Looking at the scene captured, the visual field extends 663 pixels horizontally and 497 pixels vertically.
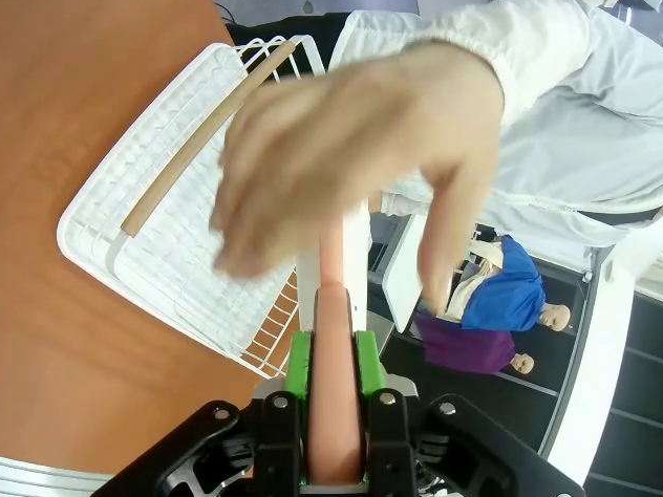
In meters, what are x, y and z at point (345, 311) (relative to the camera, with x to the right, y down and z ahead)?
(0.006, 0.025, 0.150)

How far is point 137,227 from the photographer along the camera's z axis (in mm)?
254

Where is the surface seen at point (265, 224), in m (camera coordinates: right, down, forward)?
(-0.032, -0.011, 0.182)

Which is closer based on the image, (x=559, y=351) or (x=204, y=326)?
(x=204, y=326)

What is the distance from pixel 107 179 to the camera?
13.79 inches

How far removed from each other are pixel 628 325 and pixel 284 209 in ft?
18.39

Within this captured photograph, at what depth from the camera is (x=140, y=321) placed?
1.460ft

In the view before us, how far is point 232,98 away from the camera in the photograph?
303 mm

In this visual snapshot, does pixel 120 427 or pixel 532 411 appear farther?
pixel 532 411

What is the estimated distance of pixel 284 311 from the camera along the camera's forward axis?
2.535 feet

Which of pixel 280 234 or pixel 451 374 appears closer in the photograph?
pixel 280 234

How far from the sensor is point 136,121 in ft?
1.16

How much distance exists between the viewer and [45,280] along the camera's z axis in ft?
1.03

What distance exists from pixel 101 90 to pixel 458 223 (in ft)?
1.16

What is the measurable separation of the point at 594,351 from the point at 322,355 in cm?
527.9

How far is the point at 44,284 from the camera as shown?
1.023 ft

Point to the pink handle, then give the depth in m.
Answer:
[334,343], 0.132 m

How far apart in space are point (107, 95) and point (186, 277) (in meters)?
0.27
